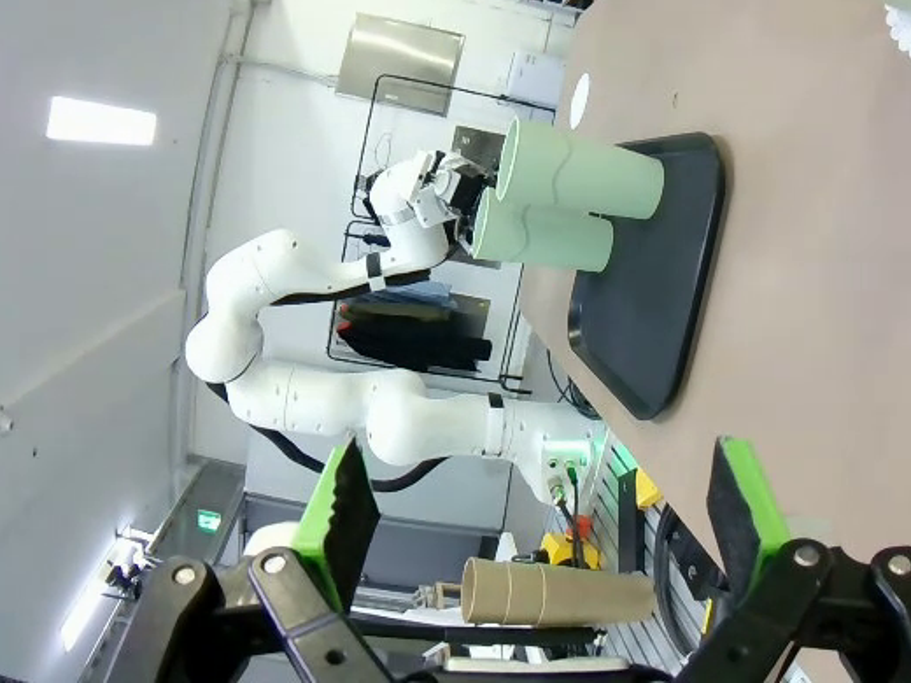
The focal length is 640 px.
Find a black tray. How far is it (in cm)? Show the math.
Pixel: (635, 314)
Endpoints: (613, 392), (679, 136)
Size in pixels = sqrt((679 - 613)^2 + (392 - 136)^2) = 264 px
Actual size: about 26.3 cm
Depth = focal length * actual size / size in pixels = 640 * 26.3 / 264 = 63.8 cm
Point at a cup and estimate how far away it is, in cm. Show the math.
Pixel: (552, 167)
Endpoints: (576, 209), (587, 138)
Size in pixels = sqrt((587 - 576)^2 + (209 - 138)^2) = 72 px
Actual size: about 7.1 cm
Depth = focal length * actual size / size in pixels = 640 * 7.1 / 72 = 63.1 cm
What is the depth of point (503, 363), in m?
4.48
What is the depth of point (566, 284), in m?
0.92
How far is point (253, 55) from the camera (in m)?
4.04
